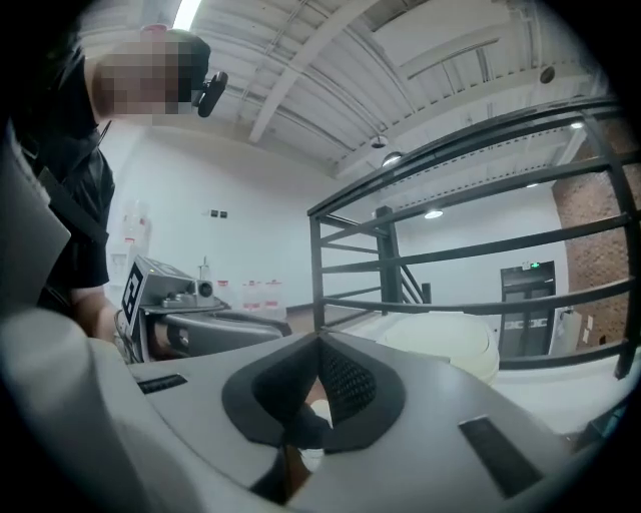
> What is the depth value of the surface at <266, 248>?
7.6 ft
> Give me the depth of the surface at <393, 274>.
5.4 ft
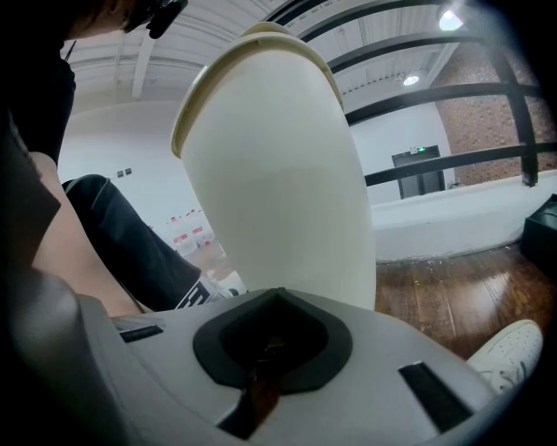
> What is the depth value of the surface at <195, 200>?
6.5 ft
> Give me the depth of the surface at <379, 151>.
13.3 ft
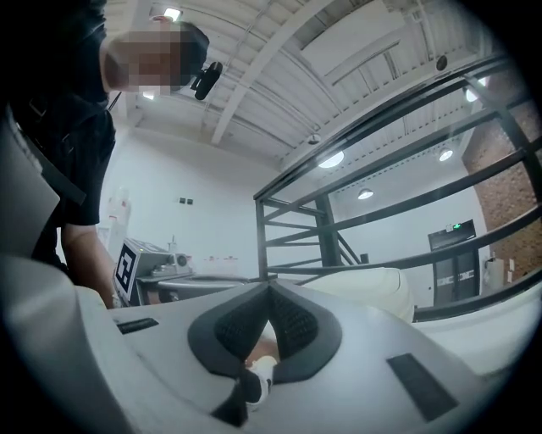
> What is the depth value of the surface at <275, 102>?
7.1 ft
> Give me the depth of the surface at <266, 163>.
11.8 ft
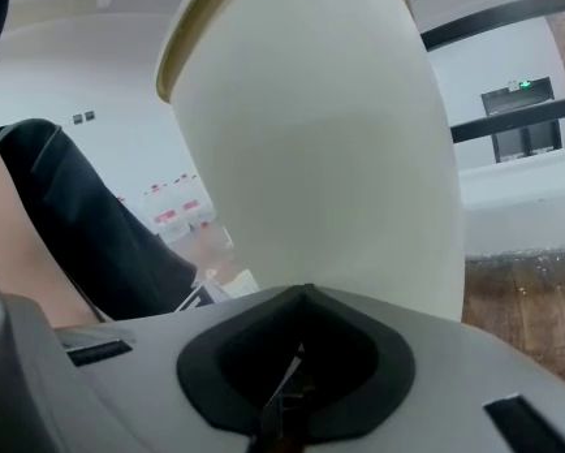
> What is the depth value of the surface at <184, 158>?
6.7 ft
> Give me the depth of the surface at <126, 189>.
5.6 ft
